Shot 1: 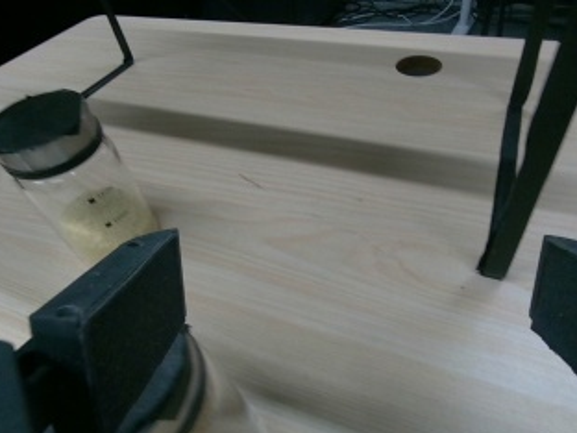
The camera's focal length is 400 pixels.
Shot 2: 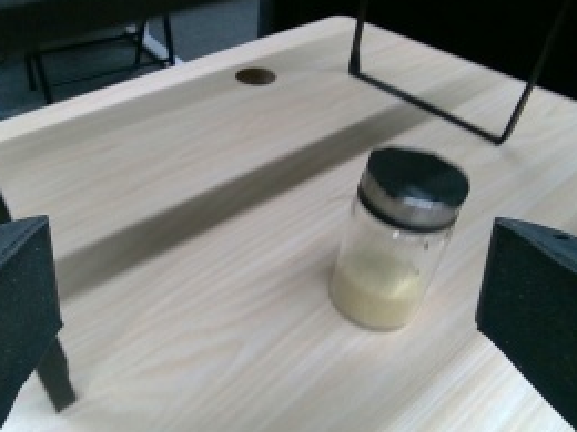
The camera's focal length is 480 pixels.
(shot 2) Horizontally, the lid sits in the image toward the right.
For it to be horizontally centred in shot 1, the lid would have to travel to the right.
